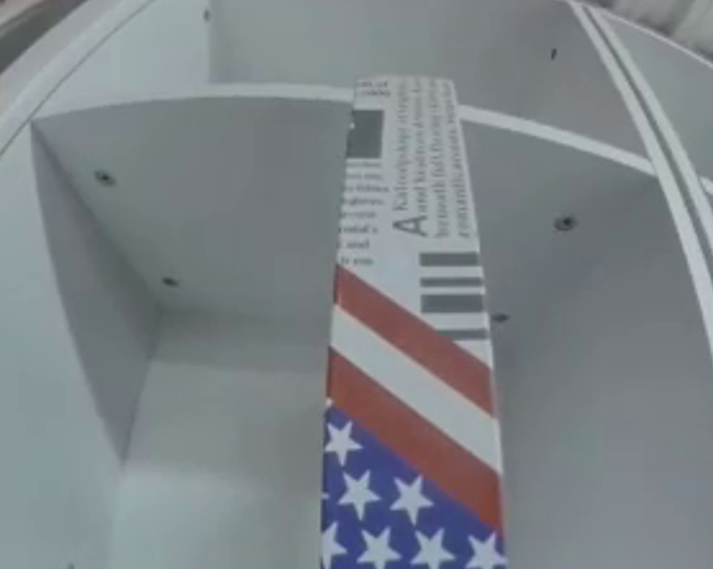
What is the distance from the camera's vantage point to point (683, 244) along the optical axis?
171mm

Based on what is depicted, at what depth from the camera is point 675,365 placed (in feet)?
0.504

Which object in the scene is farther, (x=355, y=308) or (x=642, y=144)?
(x=642, y=144)

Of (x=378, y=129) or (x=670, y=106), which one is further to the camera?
(x=670, y=106)

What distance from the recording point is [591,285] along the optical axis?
0.815ft

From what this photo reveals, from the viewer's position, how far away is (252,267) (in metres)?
0.336

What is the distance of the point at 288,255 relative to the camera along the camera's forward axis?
31.9 cm

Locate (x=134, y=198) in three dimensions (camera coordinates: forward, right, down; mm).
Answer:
(281, -161, -70)

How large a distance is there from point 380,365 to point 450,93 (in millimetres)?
106

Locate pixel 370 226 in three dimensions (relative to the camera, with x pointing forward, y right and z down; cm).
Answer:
(11.0, 0.4, -1.6)

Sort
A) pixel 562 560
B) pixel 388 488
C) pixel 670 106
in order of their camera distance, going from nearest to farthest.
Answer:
pixel 388 488 < pixel 562 560 < pixel 670 106

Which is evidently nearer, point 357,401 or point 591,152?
point 357,401

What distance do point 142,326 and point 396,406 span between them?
358 mm

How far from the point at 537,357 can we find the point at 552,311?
0.040 meters

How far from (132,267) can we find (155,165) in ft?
0.426

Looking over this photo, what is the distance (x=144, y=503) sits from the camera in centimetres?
29.2

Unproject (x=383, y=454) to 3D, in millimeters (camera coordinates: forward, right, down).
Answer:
(74, 5, 35)

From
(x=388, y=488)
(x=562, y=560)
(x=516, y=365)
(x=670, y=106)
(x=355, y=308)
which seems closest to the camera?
(x=388, y=488)

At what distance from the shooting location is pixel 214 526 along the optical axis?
0.282 metres

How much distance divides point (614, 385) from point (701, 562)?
0.374 feet

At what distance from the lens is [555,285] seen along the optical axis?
0.291 metres

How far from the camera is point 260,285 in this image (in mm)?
355

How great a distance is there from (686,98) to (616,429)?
0.478 m
